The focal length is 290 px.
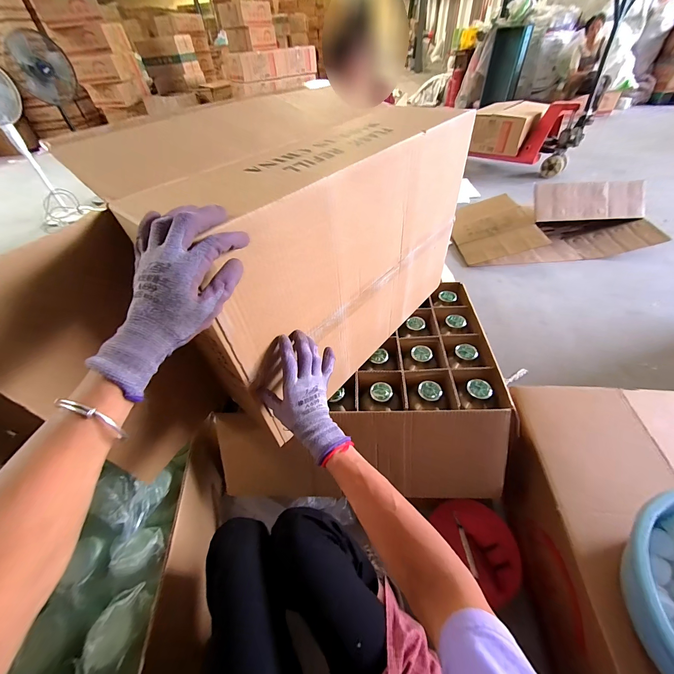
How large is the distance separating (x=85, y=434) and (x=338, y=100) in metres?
0.849

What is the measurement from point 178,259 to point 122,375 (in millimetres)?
111

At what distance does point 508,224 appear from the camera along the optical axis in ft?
5.838

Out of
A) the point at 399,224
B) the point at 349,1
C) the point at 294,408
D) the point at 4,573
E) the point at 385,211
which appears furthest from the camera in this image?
the point at 349,1

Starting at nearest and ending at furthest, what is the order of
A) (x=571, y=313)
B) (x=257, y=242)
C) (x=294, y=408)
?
(x=257, y=242), (x=294, y=408), (x=571, y=313)

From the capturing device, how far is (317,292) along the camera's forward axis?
46.8 cm

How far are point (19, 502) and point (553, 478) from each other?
0.873 metres

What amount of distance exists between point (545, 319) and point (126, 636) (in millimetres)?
1714

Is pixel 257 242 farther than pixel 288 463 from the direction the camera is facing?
No

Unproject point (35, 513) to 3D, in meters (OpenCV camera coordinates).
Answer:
(-0.203, 0.119, 0.194)

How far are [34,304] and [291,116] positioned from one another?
59.0 centimetres

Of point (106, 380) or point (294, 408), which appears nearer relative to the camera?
point (106, 380)

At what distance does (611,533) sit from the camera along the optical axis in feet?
1.877

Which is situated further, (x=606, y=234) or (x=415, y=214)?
(x=606, y=234)

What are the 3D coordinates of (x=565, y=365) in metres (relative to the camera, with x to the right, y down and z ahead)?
(1.002, 0.126, 1.270)

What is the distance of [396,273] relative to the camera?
64.8cm

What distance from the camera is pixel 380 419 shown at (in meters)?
0.647

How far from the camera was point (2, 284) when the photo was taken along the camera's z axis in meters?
0.310

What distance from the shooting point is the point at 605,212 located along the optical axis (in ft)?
5.944

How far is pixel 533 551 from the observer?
0.708 m

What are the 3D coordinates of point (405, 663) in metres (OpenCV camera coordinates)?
(0.093, 0.439, 0.390)

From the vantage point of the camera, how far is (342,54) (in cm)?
116.5

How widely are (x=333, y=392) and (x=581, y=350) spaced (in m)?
1.281
